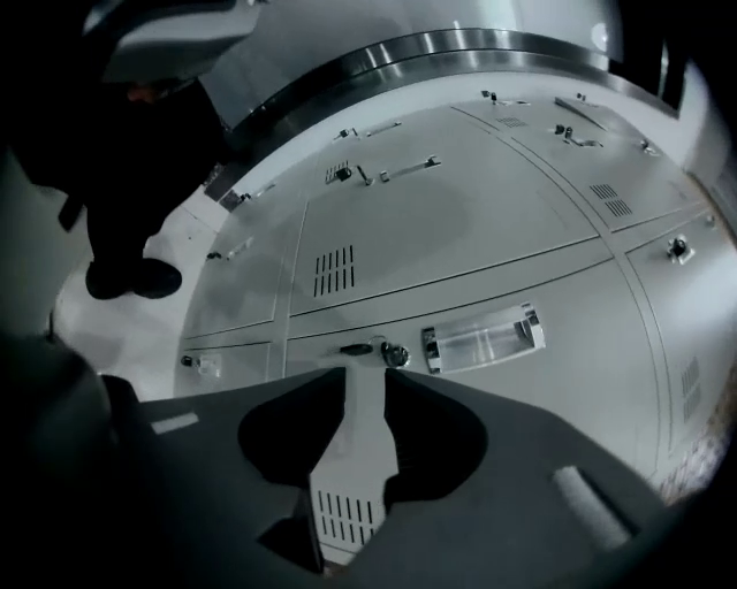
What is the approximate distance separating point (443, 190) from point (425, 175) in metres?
0.055

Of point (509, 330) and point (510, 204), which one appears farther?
point (510, 204)

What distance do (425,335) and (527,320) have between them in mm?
103

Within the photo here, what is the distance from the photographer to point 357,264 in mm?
229

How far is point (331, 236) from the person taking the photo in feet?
0.891

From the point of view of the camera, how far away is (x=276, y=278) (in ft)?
0.927

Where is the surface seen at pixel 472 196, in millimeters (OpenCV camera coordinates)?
(144, -134, 204)

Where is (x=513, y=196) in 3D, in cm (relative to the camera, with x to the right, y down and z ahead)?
(19.8, -13.2, 18.0)

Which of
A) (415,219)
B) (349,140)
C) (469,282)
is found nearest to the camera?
(469,282)

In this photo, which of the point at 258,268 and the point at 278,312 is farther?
the point at 258,268

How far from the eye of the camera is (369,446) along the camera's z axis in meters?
0.145

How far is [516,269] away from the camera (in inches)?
5.94

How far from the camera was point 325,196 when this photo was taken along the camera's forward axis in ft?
1.100

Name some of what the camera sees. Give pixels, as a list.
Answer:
- closed grey locker door (553,391)

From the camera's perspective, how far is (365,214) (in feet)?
0.863

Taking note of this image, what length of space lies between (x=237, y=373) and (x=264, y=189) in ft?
2.115

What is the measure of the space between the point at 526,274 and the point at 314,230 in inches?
12.47

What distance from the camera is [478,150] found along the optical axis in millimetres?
236
